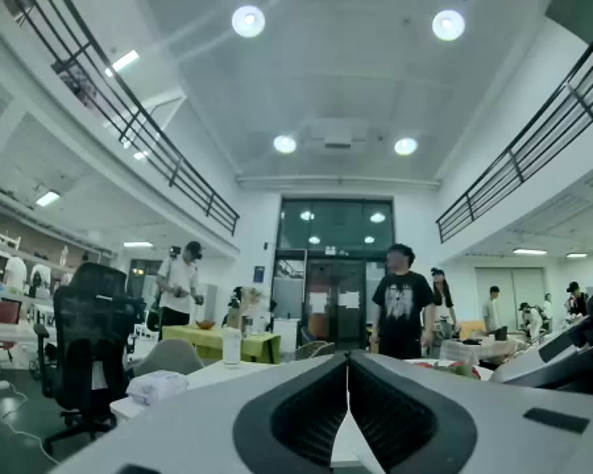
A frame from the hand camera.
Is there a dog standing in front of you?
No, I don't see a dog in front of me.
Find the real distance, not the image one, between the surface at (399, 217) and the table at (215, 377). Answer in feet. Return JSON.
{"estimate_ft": 19.7}
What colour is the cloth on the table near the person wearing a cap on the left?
Yellowish green
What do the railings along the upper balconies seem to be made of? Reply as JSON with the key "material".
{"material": "metal"}
